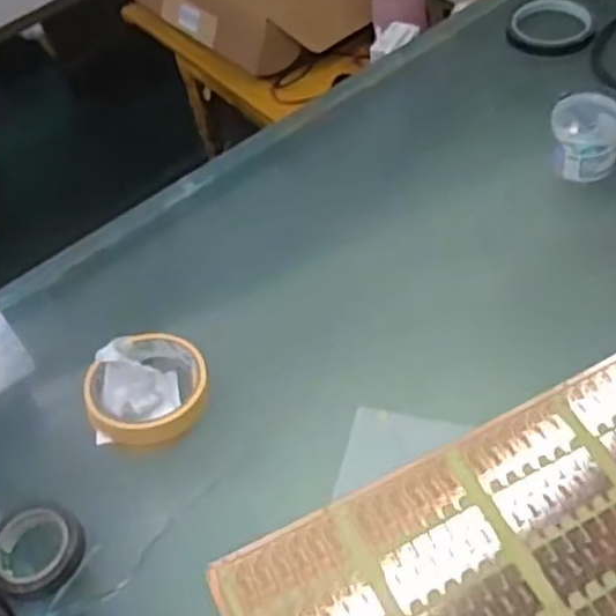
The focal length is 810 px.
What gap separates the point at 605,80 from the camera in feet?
2.49

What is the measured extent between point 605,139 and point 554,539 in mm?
348

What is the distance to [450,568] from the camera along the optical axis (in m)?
0.52

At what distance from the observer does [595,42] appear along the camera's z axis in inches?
31.34

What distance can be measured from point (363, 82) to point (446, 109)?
100 mm

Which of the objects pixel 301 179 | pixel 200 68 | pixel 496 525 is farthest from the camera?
pixel 200 68

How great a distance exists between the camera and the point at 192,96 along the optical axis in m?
1.31

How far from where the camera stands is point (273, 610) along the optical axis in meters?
0.51

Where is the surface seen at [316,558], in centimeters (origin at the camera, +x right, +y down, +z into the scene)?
(0.6, 16.2, 53.1)

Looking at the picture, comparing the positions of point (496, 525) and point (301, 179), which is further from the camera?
point (301, 179)

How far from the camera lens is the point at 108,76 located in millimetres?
1962

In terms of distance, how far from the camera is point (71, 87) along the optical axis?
1.95 m

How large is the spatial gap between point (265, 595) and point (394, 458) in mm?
127

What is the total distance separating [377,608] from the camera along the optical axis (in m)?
0.51

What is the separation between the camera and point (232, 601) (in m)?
0.52

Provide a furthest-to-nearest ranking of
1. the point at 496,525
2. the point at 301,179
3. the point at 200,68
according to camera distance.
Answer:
1. the point at 200,68
2. the point at 301,179
3. the point at 496,525

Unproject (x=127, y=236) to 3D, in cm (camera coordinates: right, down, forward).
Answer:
(-16.7, -6.7, 75.4)

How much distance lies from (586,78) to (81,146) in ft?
4.89

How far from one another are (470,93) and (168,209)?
12.28 inches

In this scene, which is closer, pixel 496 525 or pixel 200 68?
pixel 496 525

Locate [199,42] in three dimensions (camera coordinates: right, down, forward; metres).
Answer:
(-0.157, -0.388, 1.168)

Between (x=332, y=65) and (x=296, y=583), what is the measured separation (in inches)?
32.21
